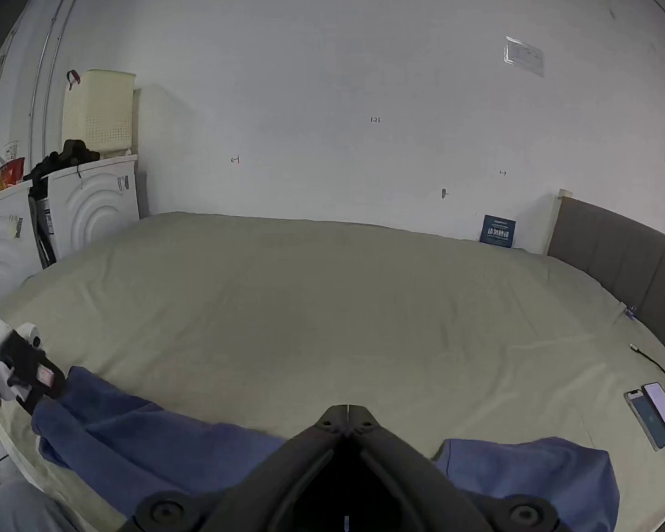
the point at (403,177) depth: 109 centimetres
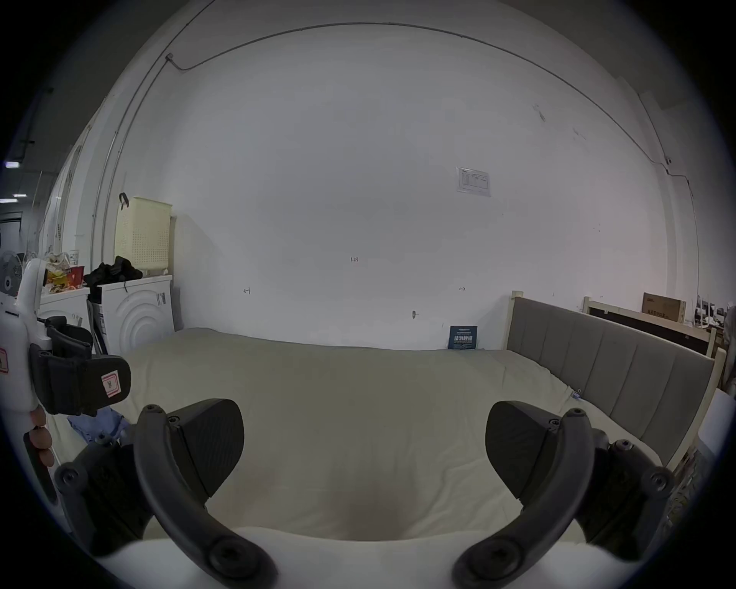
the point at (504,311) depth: 116 centimetres
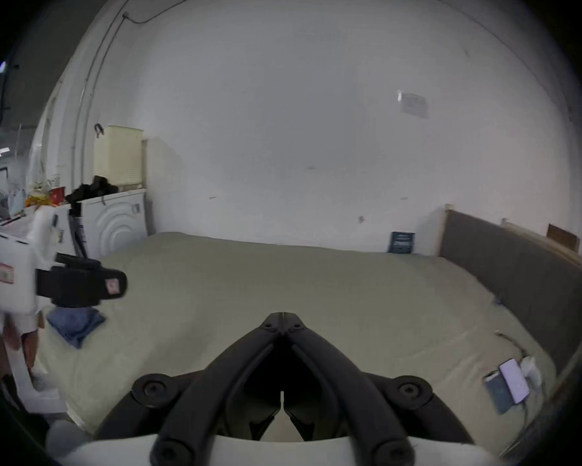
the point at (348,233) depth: 113 centimetres
